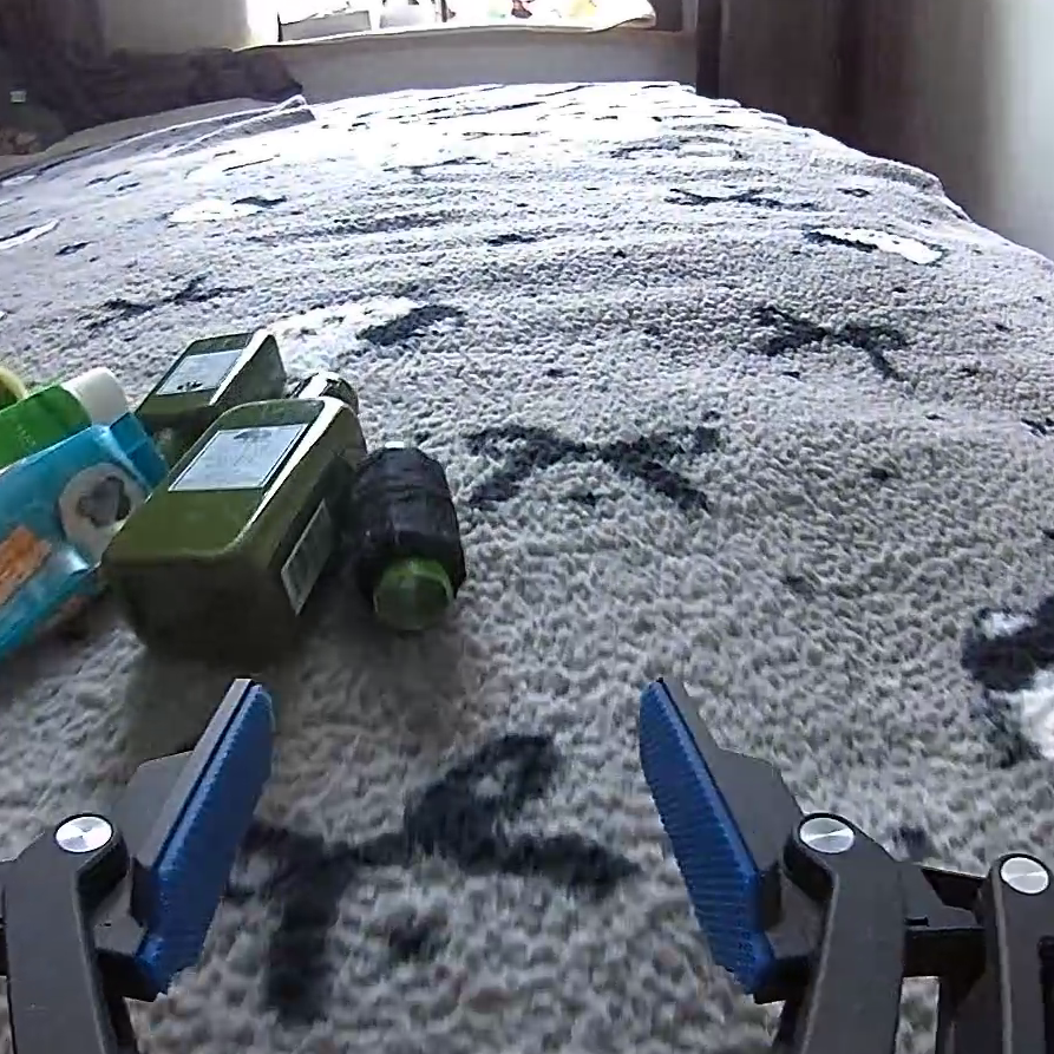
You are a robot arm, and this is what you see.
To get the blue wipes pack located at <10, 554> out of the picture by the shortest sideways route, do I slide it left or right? left
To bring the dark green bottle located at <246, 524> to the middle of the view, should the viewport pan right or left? left
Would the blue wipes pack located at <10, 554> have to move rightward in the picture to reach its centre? yes
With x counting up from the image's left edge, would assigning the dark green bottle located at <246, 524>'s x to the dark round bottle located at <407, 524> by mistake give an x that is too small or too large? too small
